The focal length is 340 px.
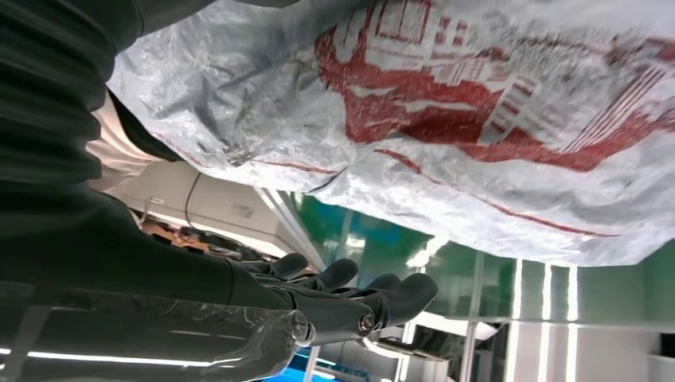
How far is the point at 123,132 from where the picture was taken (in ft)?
2.35

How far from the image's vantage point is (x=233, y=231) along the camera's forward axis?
41.36 inches

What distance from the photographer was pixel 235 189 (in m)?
1.07

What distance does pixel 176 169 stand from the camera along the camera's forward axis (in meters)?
1.06
